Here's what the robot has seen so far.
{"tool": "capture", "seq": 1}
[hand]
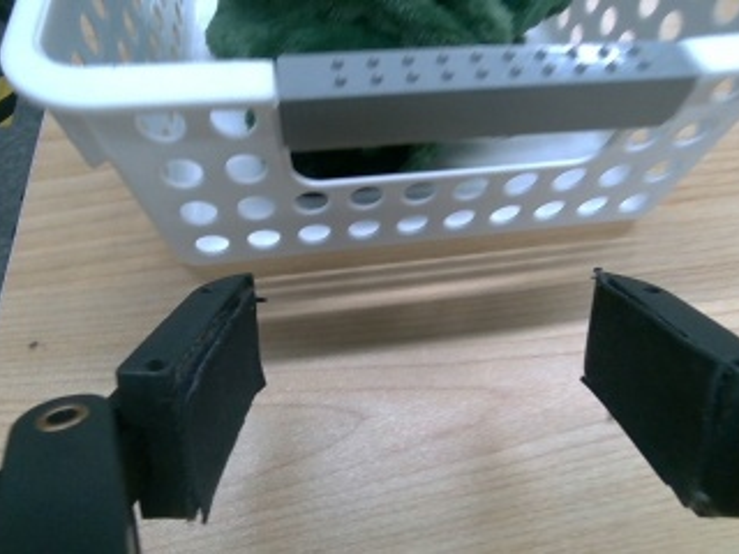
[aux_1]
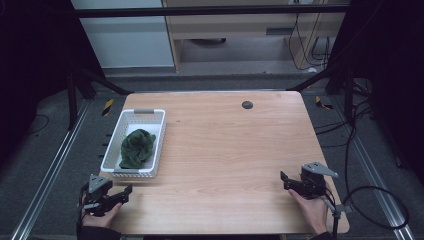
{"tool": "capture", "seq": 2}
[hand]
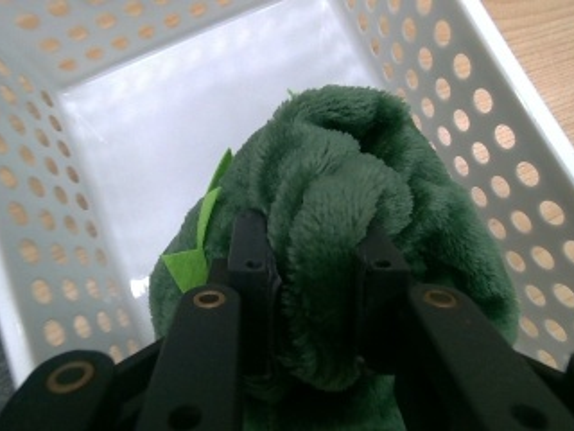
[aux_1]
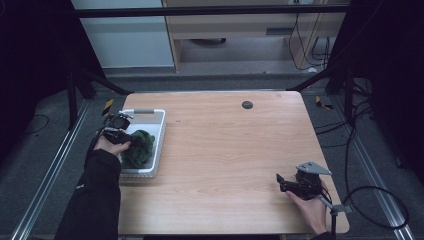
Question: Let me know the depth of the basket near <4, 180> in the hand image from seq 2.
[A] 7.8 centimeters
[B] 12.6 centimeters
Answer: B

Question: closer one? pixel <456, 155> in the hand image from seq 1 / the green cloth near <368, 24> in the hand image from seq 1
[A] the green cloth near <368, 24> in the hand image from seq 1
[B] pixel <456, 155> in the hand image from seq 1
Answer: A

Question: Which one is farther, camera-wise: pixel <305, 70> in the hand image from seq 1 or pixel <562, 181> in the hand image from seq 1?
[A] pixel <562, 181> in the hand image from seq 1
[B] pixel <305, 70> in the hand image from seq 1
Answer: A

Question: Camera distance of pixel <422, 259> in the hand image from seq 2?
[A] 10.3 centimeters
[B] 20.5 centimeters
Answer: A

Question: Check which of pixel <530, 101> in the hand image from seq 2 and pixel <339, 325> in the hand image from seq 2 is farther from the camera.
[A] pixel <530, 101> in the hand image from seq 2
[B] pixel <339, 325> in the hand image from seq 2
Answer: A

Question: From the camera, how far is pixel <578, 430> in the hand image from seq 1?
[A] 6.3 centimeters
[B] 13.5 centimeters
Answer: B

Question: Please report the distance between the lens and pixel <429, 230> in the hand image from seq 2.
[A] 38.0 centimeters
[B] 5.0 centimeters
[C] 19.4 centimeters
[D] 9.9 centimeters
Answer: D

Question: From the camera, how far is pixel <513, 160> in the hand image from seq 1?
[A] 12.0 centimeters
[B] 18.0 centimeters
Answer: B

